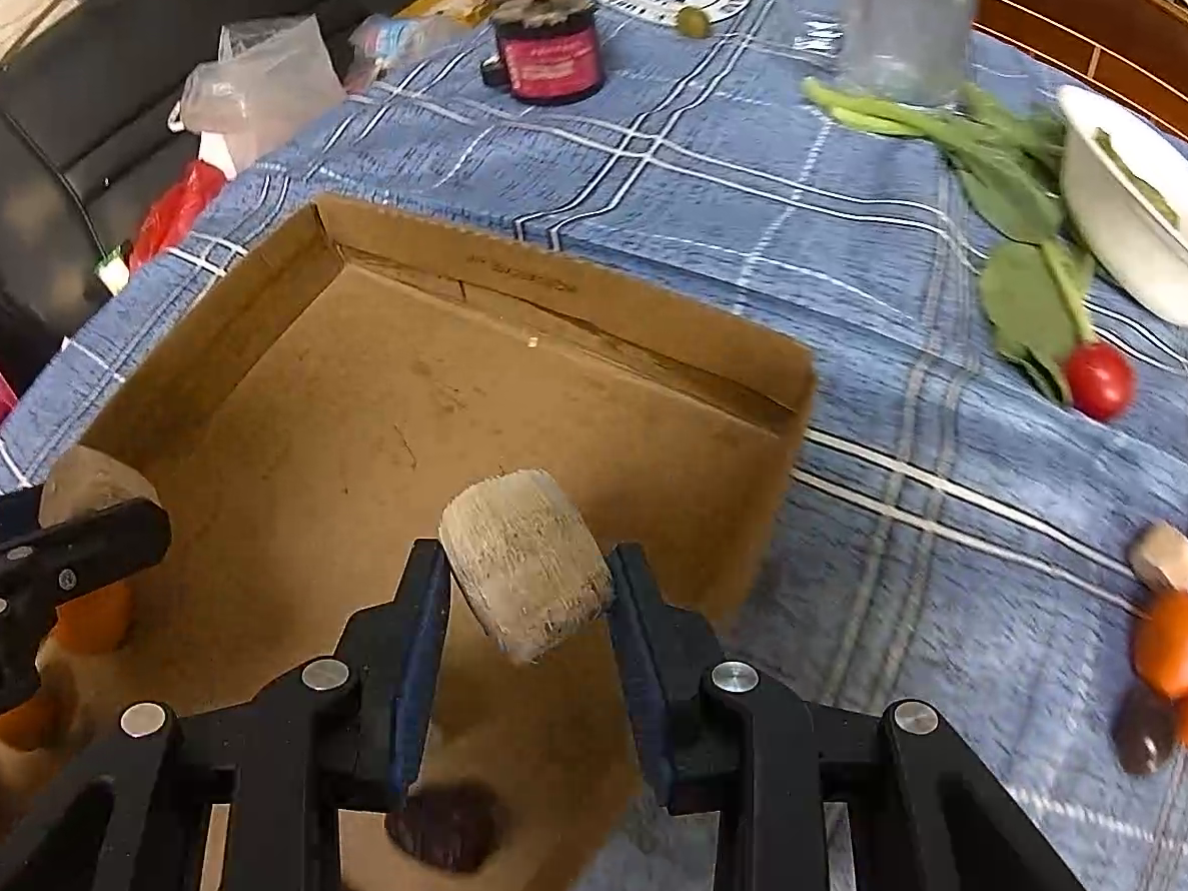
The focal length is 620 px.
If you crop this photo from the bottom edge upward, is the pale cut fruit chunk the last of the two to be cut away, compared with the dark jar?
no
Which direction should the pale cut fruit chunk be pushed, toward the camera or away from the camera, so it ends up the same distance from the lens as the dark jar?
away from the camera
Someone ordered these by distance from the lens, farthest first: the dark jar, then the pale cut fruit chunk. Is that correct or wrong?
correct
